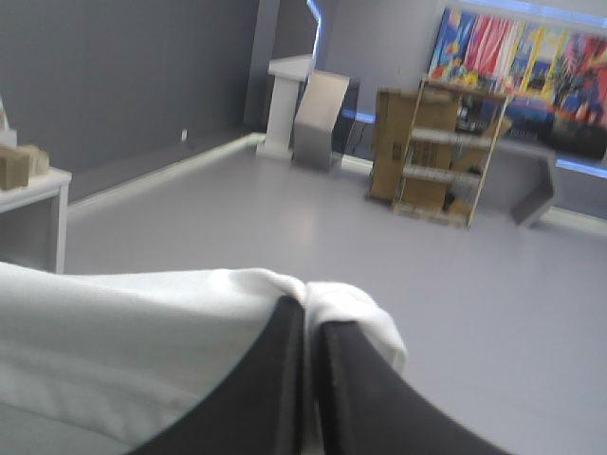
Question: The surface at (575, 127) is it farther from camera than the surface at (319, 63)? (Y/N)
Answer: N

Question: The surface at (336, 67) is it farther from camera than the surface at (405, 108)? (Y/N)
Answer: Y

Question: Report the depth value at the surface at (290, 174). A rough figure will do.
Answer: Estimated at 5.5 m.

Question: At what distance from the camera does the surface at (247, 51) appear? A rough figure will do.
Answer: Looks like 6.0 m.

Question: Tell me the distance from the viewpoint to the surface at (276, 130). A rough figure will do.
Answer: Close to 6.1 m.

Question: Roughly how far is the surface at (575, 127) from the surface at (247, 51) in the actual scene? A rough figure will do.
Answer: Estimated: 4.0 m.

